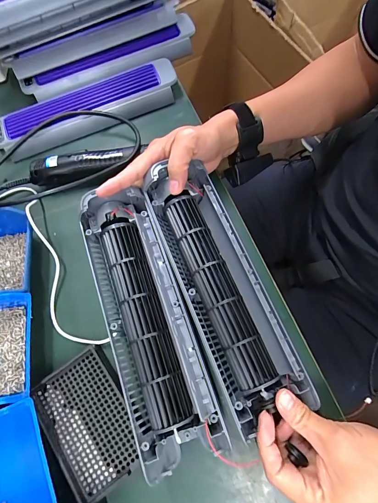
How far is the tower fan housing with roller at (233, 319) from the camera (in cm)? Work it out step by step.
Opposite edges: (153, 166), (273, 412)
Actual size ≈ 31.2 cm
Size in the image = √((273 - 153)² + (412 - 166)²) = 274 px
Focal length ≈ 300 px
Depth = focal length · actual size / size in the image = 300 · 31.2 / 274 = 34.2 cm
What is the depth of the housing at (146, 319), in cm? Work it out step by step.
Opposite edges: (91, 190), (165, 477)
Actual size ≈ 33.1 cm
Size in the image = √((165 - 91)² + (477 - 190)²) = 296 px
Depth = focal length · actual size / size in the image = 300 · 33.1 / 296 = 33.5 cm
